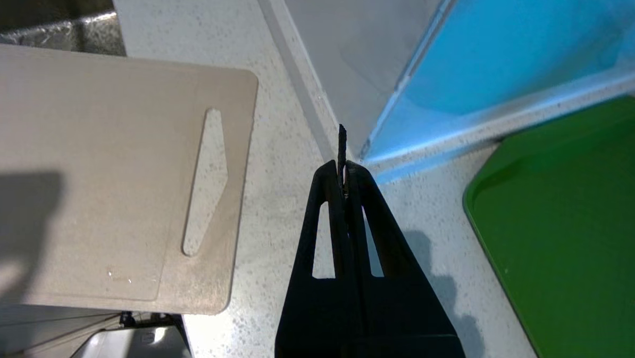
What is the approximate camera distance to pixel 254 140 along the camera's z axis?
35.5cm

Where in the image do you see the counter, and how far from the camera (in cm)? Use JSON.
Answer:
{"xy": [282, 215], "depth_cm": 33.4}

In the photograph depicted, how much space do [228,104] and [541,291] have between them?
0.365 metres

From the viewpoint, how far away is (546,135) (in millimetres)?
364

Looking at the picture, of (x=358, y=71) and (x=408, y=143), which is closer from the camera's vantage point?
(x=358, y=71)

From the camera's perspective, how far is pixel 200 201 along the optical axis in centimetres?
32.7

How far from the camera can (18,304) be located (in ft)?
0.911

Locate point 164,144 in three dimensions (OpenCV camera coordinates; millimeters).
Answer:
(-153, -34, 340)

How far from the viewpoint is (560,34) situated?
8.61 inches

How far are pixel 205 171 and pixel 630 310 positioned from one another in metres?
0.435

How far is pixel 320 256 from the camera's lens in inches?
12.40

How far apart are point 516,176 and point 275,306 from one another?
0.942 feet

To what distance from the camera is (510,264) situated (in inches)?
13.50

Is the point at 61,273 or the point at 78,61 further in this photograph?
the point at 78,61

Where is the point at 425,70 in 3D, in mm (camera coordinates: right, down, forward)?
(60, -61, 195)

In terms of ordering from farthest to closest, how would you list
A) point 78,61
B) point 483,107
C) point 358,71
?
point 78,61 → point 483,107 → point 358,71

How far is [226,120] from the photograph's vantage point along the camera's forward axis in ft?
1.171

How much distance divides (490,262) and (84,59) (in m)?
0.467
